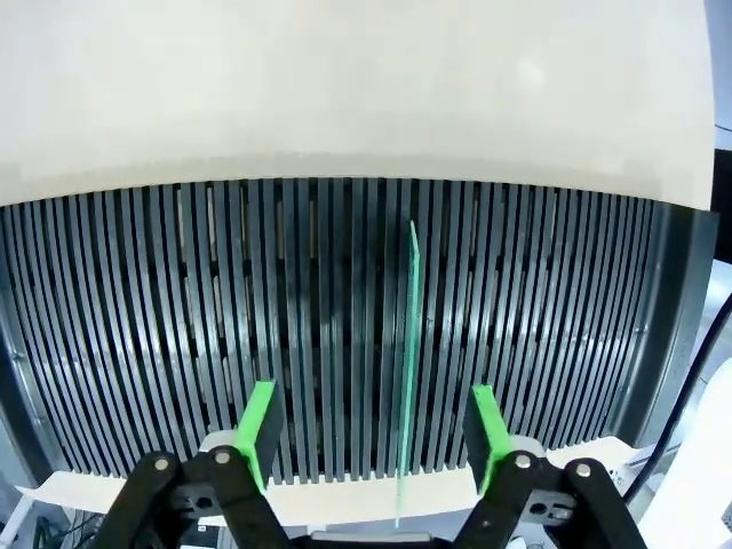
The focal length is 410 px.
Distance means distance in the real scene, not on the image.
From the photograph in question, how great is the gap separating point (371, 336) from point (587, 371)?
0.151m

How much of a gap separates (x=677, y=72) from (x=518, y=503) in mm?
311

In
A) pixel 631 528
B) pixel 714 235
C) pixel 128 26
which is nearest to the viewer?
pixel 631 528

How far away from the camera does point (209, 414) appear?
0.675ft

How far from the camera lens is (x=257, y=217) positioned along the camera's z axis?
180 millimetres

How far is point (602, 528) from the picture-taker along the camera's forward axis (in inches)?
2.72

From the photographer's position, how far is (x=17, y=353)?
0.175 m

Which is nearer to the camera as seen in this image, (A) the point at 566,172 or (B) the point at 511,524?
(B) the point at 511,524

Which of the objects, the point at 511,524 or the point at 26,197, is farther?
the point at 26,197

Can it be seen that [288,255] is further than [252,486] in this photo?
Yes

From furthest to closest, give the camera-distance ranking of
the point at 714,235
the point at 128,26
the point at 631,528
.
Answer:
the point at 714,235, the point at 128,26, the point at 631,528

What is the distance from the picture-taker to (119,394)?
195 millimetres

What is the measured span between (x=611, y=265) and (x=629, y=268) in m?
0.016

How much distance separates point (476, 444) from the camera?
0.120m

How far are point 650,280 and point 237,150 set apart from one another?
0.859 feet

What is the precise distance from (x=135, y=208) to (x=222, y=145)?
0.053 metres

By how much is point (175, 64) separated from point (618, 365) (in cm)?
32.6

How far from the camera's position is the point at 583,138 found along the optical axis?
213 mm

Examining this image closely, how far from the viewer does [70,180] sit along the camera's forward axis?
17.9cm

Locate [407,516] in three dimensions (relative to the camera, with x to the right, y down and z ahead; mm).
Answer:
(33, 180, 284)

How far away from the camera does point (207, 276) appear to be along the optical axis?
0.604 feet

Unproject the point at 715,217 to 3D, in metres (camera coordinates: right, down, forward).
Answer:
(0.228, -0.044, 0.193)

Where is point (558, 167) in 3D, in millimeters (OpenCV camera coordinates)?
(114, -70, 217)
